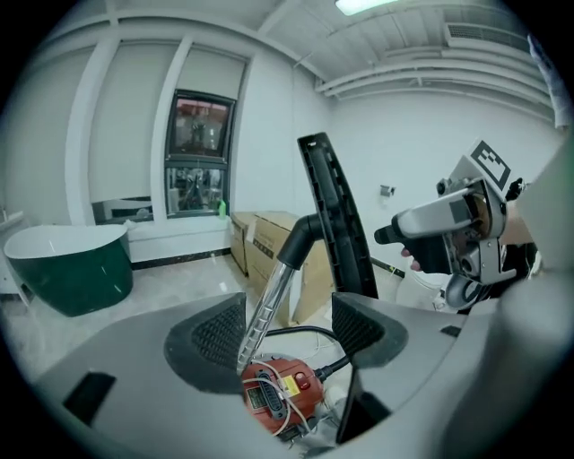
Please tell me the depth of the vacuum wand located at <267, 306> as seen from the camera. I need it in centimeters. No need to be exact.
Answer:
17 cm
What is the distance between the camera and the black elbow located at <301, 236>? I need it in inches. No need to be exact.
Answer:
7 in
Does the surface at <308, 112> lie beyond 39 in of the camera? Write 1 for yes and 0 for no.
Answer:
1
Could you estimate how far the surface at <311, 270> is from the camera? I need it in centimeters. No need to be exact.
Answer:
70 cm
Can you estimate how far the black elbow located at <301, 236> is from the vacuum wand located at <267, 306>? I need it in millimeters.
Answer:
108 mm
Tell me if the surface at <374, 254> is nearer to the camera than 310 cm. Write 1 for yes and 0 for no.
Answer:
1
